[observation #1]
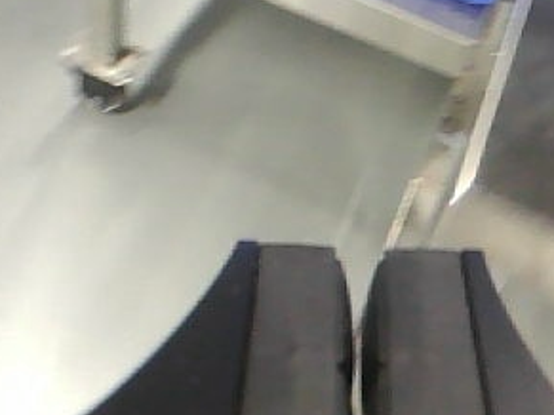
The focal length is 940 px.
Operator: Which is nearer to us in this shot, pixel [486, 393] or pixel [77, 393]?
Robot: pixel [486, 393]
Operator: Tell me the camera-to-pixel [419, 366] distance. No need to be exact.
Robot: 0.10 m
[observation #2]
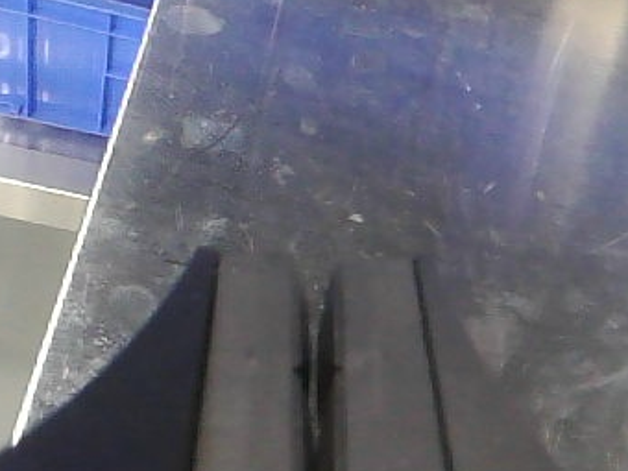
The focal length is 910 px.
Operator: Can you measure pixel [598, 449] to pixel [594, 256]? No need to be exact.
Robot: 0.08 m
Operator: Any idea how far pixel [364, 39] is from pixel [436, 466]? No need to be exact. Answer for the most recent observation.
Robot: 0.33 m
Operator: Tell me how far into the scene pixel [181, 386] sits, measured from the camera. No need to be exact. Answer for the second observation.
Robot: 0.09 m
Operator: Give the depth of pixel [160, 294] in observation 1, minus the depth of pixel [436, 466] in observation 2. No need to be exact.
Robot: 1.02 m
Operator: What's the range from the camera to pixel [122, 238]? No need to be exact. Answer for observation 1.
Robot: 1.13 m
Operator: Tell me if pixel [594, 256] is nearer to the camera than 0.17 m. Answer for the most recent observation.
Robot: no
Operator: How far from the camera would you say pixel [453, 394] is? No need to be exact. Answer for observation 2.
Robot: 0.09 m
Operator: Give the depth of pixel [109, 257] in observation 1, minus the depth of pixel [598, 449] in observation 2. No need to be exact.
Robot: 0.80 m
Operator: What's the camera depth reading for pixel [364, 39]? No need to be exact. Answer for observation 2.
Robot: 0.40 m
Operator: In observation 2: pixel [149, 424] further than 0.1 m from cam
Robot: no
